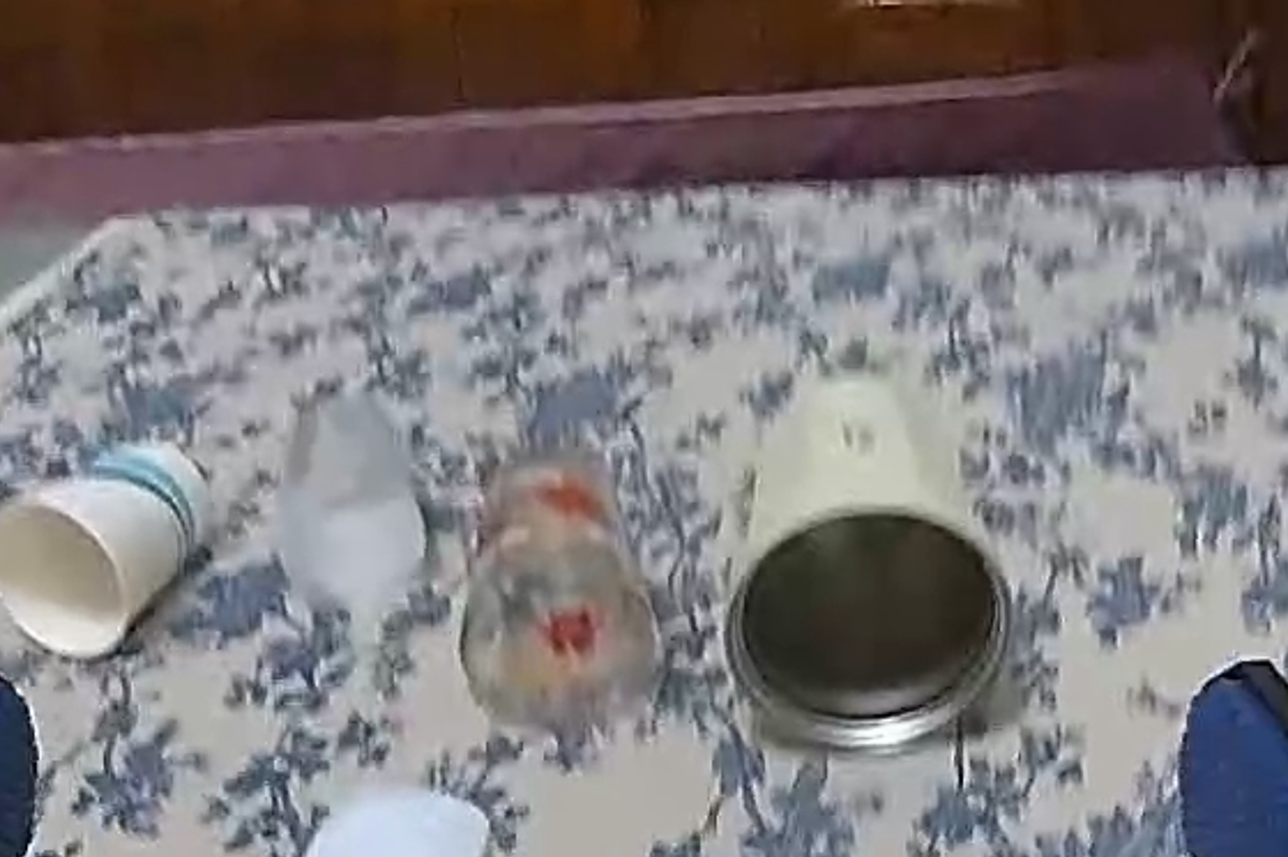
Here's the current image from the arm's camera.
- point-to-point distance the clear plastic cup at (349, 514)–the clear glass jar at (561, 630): 102 mm.
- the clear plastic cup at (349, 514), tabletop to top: 48 mm.
